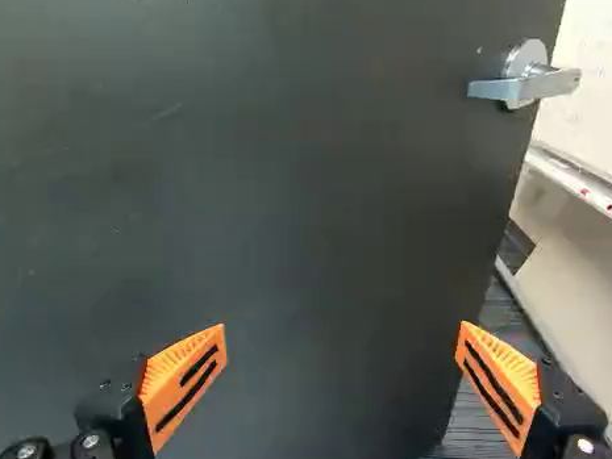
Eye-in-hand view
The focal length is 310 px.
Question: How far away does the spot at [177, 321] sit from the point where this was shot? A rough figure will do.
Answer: 33 cm

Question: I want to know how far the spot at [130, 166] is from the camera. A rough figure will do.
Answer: 26 cm

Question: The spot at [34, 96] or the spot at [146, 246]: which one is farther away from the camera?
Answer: the spot at [146, 246]

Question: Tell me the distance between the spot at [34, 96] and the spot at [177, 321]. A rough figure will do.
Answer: 22 cm

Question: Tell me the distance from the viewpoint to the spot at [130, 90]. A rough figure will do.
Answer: 25 cm

